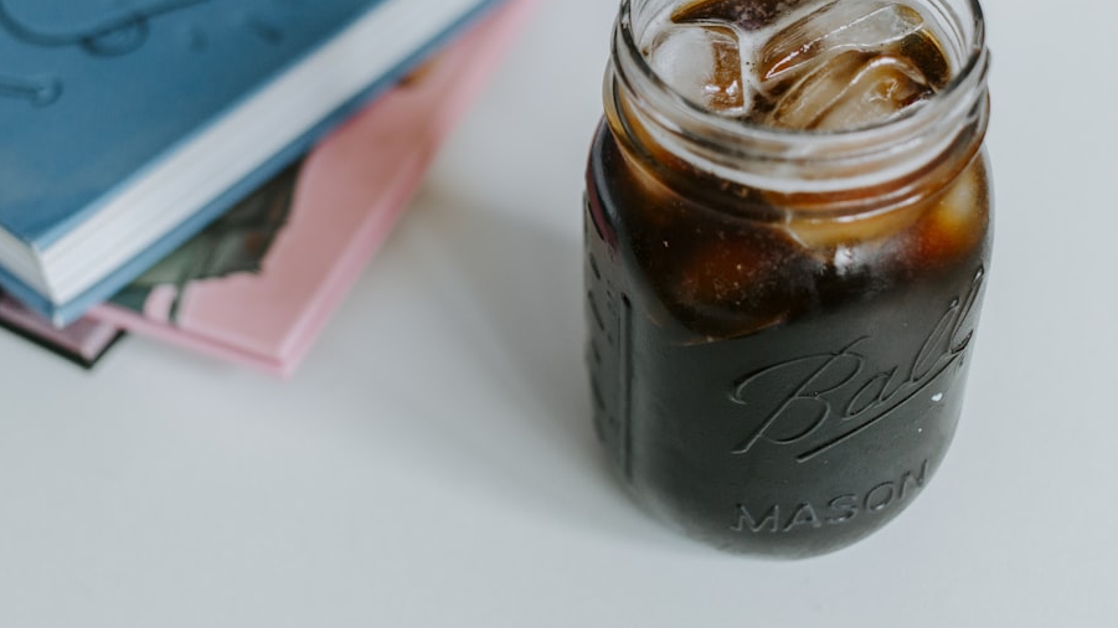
Please compare the mason jar and the pink book at <318, 217> and say which is nearer to the camera.
The mason jar.
How far is the ice cube at <836, 32> from me, looking through this camera?
Around 17.2in.
how far away is the glass jar rim from the camera in this shot
Around 15.5in.
Could you check which is nearer to the camera, the spot at <1040, 35> or the dark brown liquid?
The dark brown liquid.
